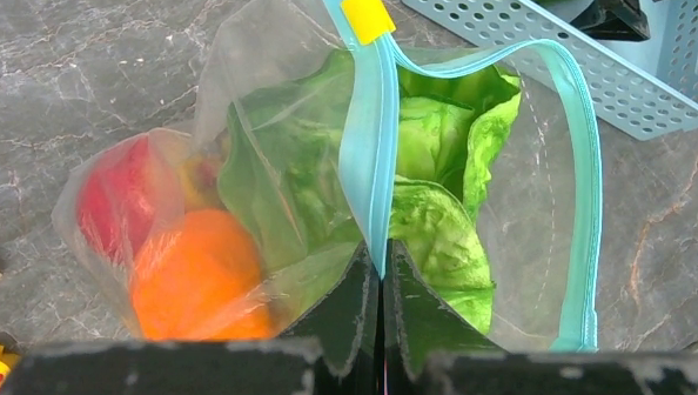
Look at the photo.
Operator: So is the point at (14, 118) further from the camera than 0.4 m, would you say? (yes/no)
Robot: no
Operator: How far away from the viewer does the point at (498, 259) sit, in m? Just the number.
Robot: 0.401
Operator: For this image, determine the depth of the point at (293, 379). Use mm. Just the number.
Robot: 33
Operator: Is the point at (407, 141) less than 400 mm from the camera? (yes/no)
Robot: yes
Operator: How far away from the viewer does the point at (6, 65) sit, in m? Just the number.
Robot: 0.337
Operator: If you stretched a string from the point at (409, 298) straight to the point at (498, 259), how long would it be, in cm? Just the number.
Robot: 32.2
